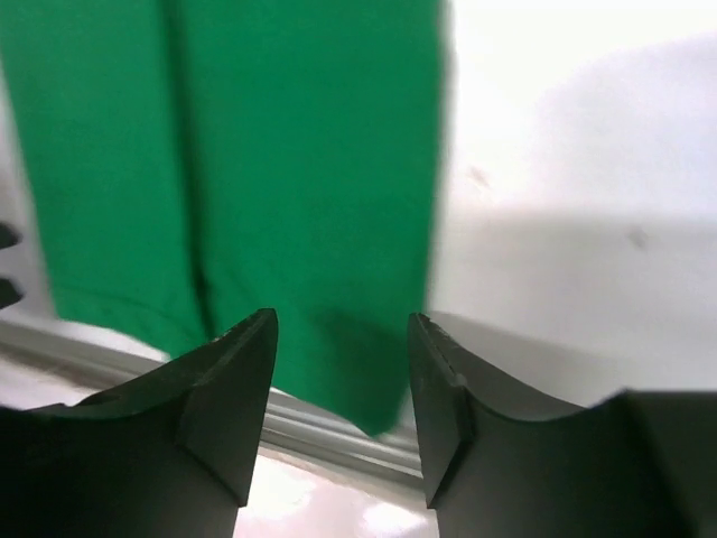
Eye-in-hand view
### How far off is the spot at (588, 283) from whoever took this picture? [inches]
5.5 in

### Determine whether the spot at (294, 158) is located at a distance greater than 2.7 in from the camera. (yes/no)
Yes

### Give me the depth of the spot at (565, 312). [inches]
5.7 in

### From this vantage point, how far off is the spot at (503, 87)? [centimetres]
13.0 cm

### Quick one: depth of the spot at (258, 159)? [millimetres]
171 mm

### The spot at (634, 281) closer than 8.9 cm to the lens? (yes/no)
No

